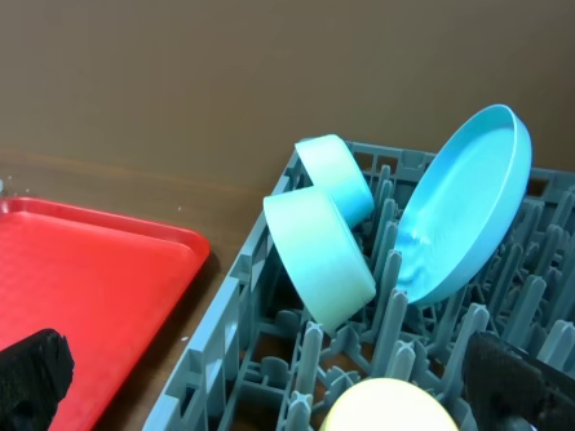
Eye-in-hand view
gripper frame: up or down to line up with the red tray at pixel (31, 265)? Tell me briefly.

The gripper should go down.

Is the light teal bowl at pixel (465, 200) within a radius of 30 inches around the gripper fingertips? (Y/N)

Y

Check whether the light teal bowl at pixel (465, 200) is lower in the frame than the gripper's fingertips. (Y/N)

N.

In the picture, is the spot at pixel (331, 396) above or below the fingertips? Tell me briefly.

In the picture, the spot at pixel (331, 396) is below the fingertips.

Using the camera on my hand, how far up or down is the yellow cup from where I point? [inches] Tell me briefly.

Move 3 inches down.

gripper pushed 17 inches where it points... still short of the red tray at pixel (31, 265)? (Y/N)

N

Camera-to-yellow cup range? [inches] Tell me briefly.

Roughly 7 inches.

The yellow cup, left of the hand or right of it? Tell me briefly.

Right, judging by the image.

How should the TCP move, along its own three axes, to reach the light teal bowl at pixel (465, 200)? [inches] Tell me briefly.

Move 7 inches right, 4 inches down and 11 inches forward.

